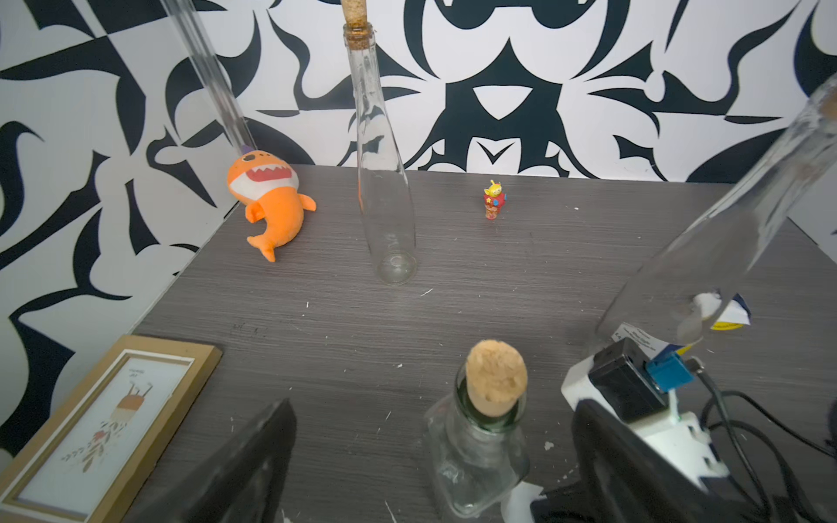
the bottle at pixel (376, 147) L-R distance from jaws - Left 57mm
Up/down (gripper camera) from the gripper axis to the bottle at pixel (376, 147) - Up
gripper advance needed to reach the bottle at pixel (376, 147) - 285mm
